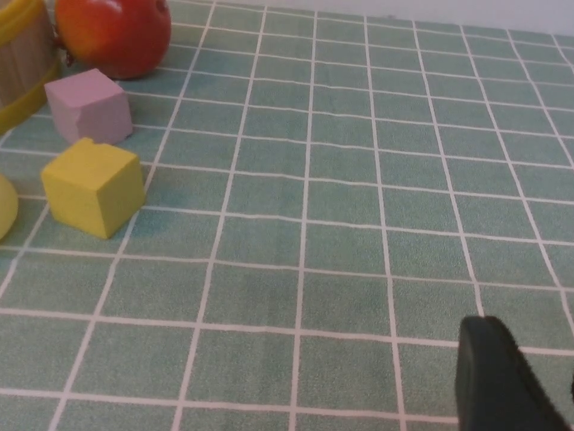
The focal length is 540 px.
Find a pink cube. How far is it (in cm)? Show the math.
Pixel: (89, 105)
Endpoints: (53, 121), (127, 100)
Size in pixels = sqrt((127 - 53)^2 + (121 - 100)^2) = 77 px
Real size: about 4.9 cm
Distance = focal length * real size / size in pixels = 540 * 4.9 / 77 = 34.4 cm
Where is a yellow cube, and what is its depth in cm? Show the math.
Pixel: (91, 178)
Endpoints: (77, 228), (108, 145)
Size in pixels = sqrt((108 - 77)^2 + (228 - 145)^2) = 89 px
Real size: about 4.8 cm
Distance = focal length * real size / size in pixels = 540 * 4.8 / 89 = 29.1 cm
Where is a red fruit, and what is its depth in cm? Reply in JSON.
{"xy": [113, 32], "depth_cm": 36.6}
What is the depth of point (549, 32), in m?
0.554
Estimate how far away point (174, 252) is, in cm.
29.3
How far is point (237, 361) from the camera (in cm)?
24.9
